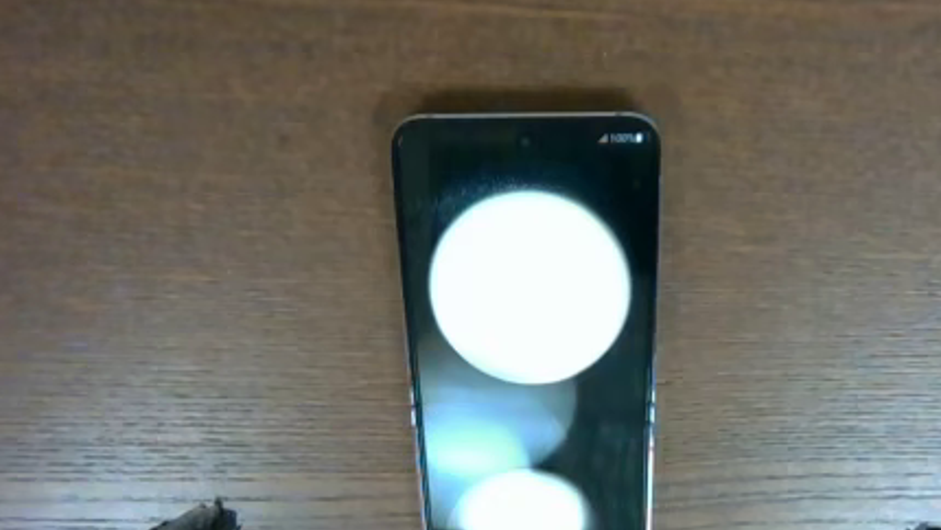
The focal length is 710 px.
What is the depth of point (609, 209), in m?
0.193
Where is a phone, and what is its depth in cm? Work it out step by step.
Location: (526, 189)
Endpoints: (410, 371), (653, 371)
Apparent size = 653 - 410 = 243 px
Real size ~ 7.1 cm
Depth = focal length * real size / apparent size = 710 * 7.1 / 243 = 20.7 cm
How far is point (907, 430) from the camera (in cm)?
22.1
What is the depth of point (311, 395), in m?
0.217
